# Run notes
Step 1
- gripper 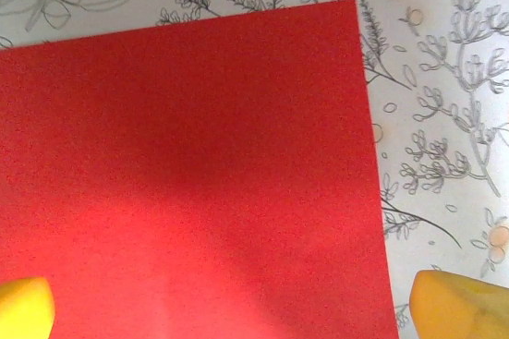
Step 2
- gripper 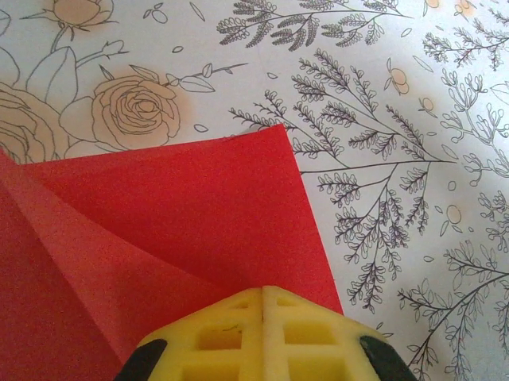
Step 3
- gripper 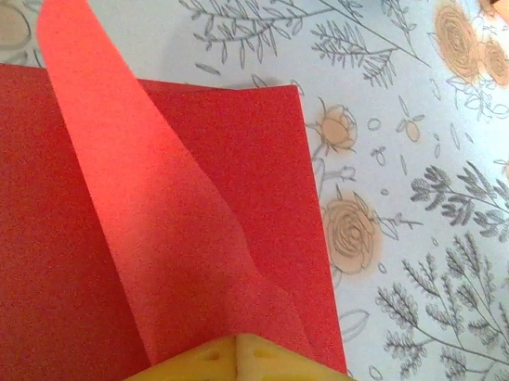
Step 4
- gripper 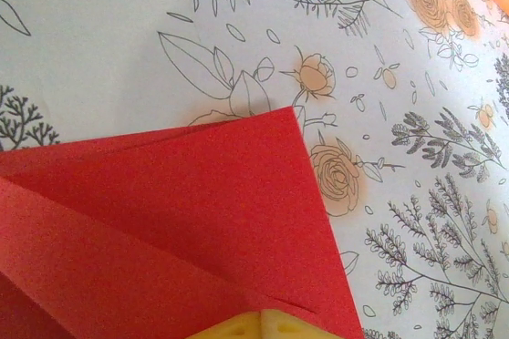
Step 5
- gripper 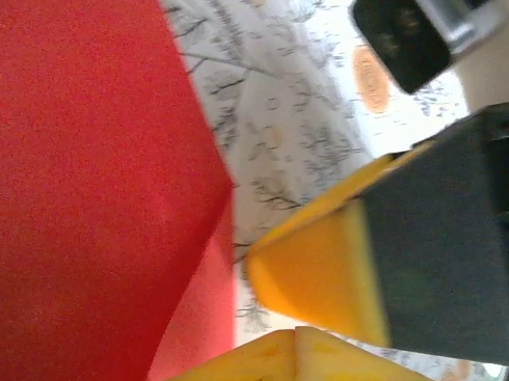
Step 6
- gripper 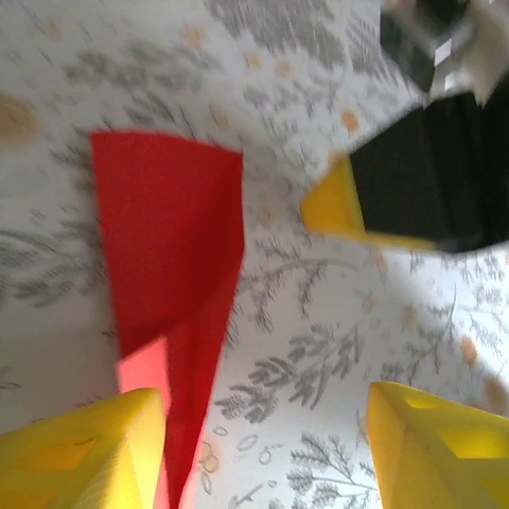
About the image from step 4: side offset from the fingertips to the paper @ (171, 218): 2.3 centimeters left
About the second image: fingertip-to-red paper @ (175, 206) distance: 4.0 centimeters
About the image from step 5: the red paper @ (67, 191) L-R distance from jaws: 5.4 centimeters left
